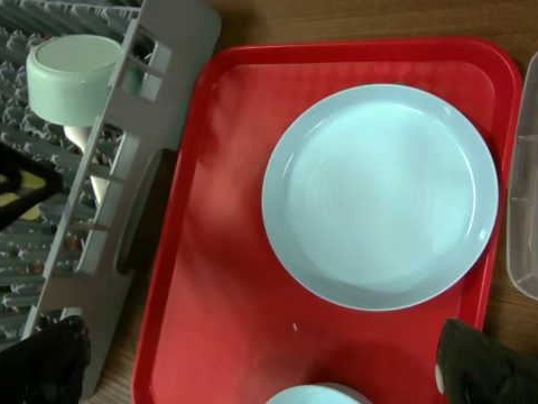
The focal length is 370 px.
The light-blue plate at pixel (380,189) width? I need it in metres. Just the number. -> 0.186
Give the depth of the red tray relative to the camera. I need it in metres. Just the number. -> 0.343
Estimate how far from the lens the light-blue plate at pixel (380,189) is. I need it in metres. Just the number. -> 0.307
